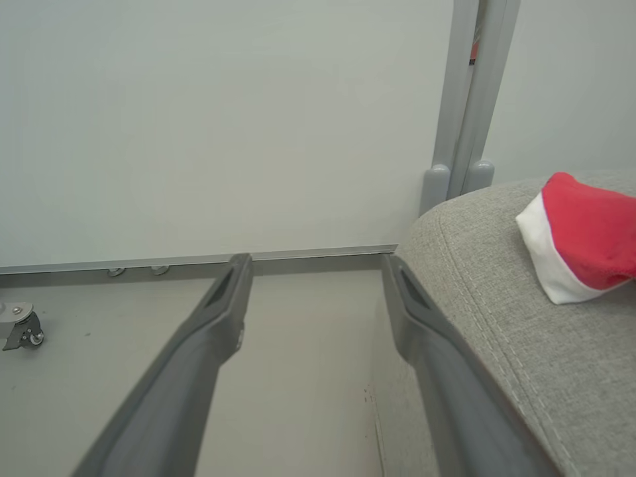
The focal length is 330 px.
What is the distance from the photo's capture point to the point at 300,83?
17.31 inches

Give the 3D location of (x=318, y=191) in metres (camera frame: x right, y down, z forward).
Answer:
(0.001, -0.078, 0.541)

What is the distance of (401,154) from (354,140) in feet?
0.25

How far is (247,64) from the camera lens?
423 mm

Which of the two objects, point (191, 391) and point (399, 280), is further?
point (399, 280)

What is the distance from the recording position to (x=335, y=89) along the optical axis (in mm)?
447

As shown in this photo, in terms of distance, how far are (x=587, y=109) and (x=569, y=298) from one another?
1.525 feet

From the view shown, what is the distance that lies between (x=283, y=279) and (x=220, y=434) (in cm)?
30.1

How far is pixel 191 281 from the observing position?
0.68 metres

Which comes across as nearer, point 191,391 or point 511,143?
point 191,391

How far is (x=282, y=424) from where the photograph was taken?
442 millimetres

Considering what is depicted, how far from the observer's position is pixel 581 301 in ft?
0.52

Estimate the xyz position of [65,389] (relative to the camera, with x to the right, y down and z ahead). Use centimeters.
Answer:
(-40.9, 24.4, 49.8)

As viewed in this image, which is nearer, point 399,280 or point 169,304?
point 399,280

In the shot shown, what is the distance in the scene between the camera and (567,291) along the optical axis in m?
0.16

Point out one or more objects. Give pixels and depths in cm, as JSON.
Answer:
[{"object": "lettered red shirt", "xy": [630, 231], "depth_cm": 14.4}, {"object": "seat", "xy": [544, 357], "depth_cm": 15.0}]

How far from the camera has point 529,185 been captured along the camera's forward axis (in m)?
0.26

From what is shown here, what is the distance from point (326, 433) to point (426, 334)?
425mm
